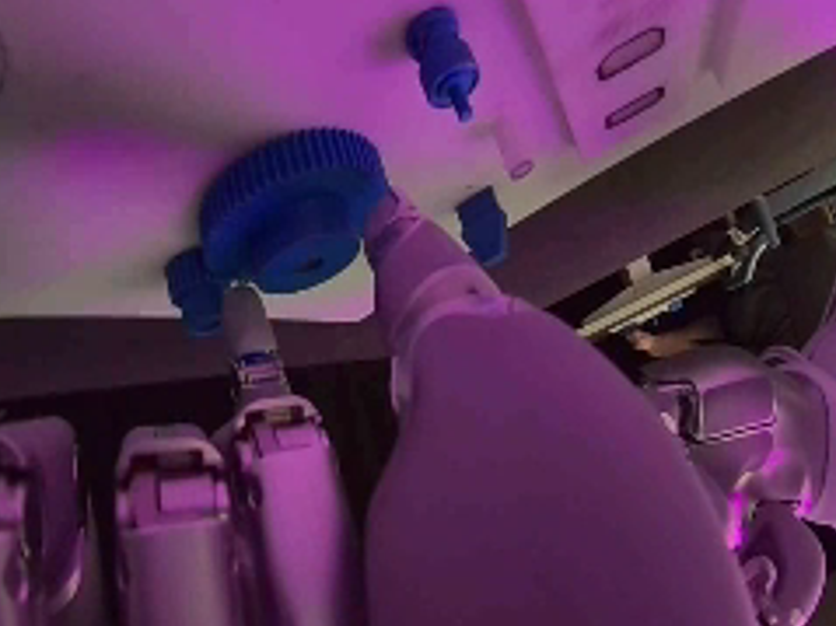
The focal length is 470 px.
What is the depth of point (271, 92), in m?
0.099
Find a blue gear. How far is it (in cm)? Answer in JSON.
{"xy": [288, 215], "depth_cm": 12.6}
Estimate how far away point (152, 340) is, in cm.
21.4
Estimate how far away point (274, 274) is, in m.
0.140
